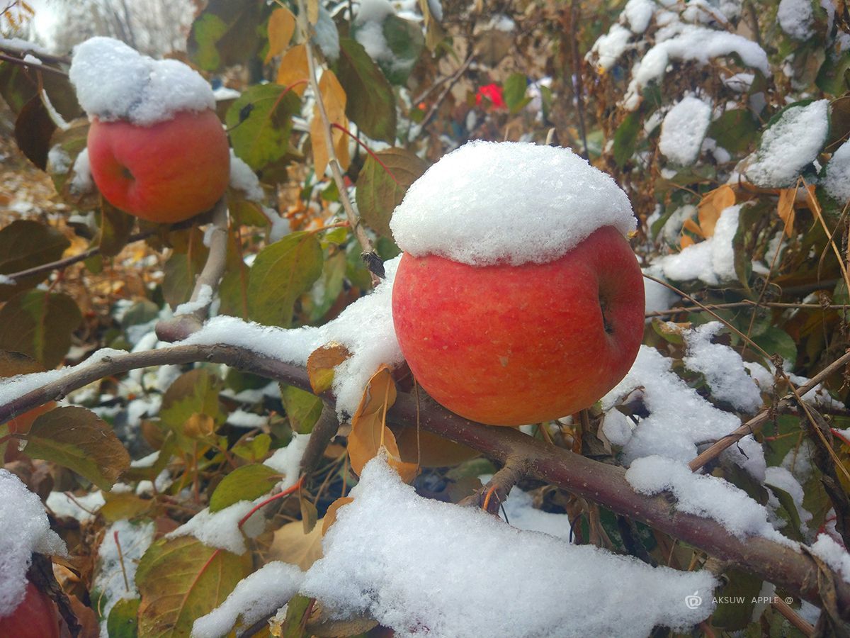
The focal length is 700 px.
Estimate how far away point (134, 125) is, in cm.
32.9
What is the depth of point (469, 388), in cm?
20.9
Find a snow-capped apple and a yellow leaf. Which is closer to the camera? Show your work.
Snow-capped apple: pixel (515, 282), depth ≈ 20.0 cm
Yellow leaf: pixel (377, 427), depth ≈ 22.5 cm
Compare the depths: 20.0 < 22.5
Answer: snow-capped apple
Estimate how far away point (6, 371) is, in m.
0.237
